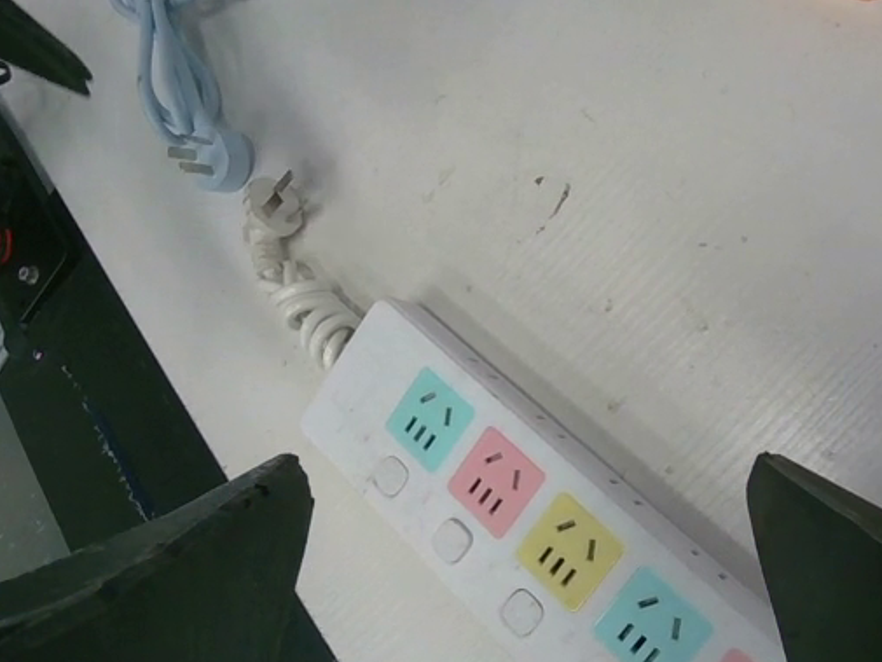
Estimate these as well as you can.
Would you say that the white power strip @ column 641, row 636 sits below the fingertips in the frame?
yes

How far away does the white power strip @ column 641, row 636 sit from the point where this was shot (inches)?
11 inches

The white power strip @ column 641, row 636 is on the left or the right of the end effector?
right

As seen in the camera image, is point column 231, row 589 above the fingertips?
no

